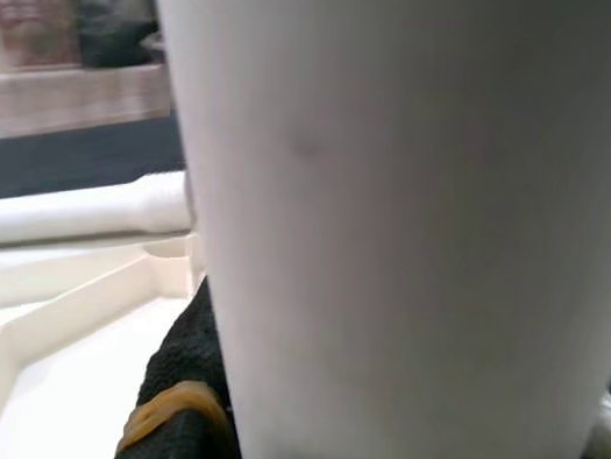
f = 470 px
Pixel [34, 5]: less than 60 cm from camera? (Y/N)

N.

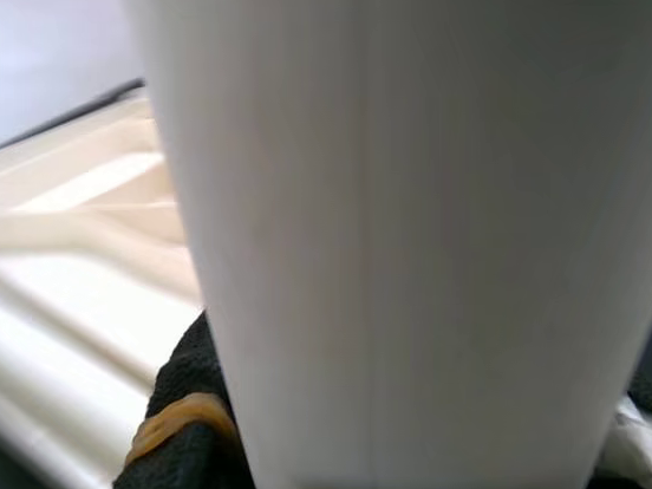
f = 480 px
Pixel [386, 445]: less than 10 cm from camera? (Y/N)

Y.

